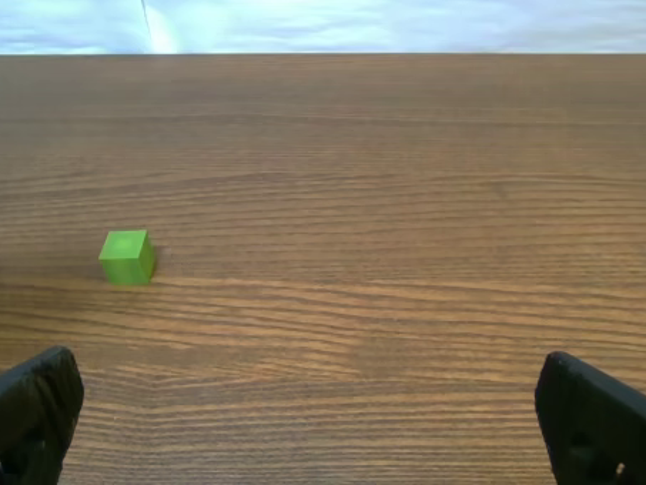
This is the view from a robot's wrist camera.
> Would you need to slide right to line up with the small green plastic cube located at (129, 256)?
no
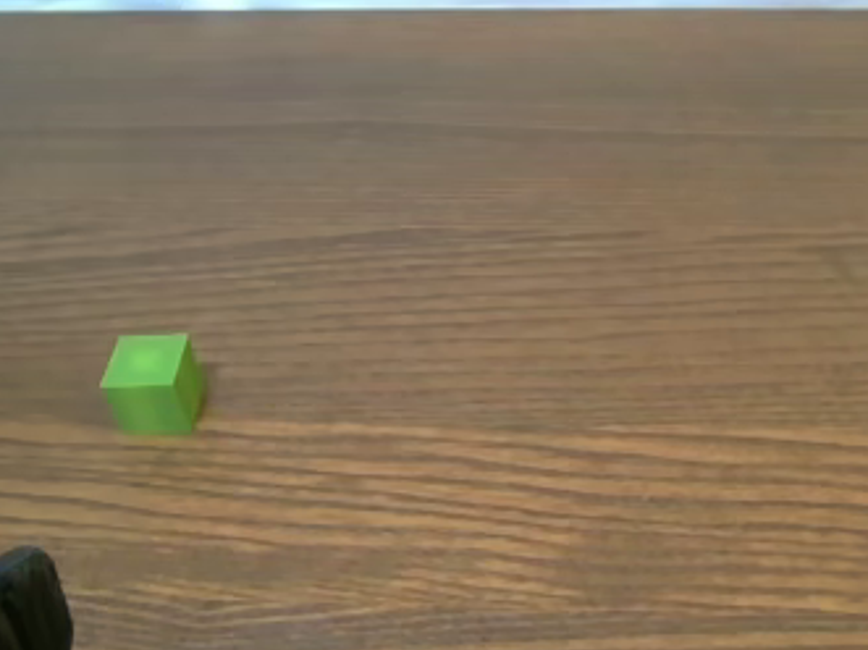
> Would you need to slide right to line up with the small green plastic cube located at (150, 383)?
no
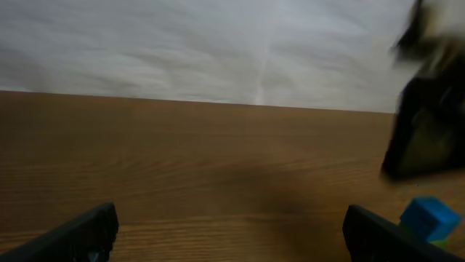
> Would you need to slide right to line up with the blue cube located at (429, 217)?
yes
